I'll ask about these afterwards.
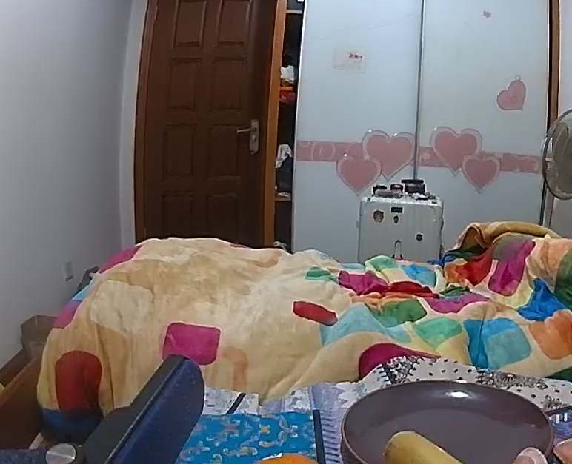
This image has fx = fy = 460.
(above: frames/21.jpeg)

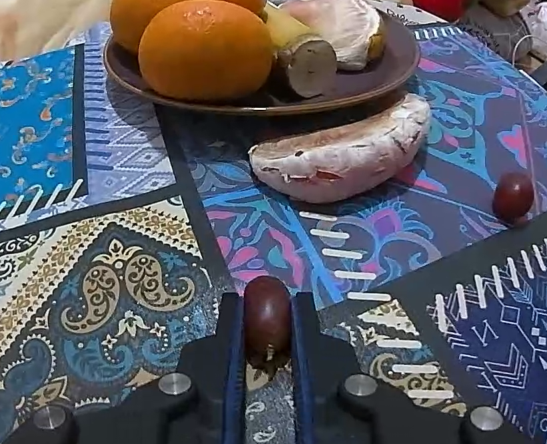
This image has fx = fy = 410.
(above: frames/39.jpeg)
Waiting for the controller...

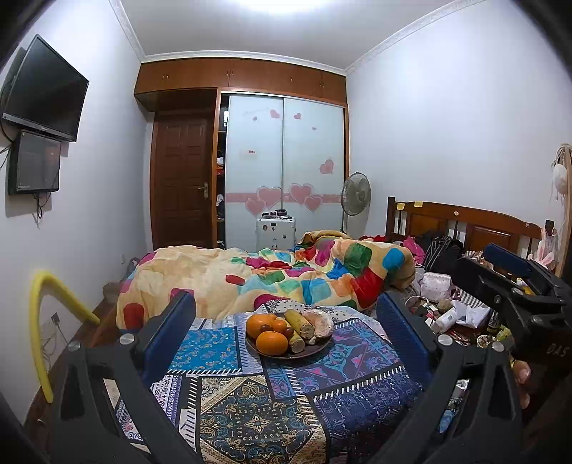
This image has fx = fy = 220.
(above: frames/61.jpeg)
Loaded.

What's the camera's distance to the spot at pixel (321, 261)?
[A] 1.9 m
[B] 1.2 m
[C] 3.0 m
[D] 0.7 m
B
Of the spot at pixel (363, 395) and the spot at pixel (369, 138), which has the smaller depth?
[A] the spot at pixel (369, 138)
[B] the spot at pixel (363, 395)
B
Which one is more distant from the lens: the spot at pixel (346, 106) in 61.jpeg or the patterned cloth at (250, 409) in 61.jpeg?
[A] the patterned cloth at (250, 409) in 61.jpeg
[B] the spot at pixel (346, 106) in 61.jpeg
B
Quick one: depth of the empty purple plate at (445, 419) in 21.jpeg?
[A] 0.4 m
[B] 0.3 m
A
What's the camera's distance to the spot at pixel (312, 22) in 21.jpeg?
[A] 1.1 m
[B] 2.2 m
B
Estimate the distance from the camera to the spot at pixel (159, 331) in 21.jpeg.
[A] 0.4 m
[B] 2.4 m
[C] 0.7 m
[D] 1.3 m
C
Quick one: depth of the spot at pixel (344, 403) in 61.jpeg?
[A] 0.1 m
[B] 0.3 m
B
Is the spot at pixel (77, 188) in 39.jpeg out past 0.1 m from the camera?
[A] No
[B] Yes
B
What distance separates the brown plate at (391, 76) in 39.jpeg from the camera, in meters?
0.2 m.
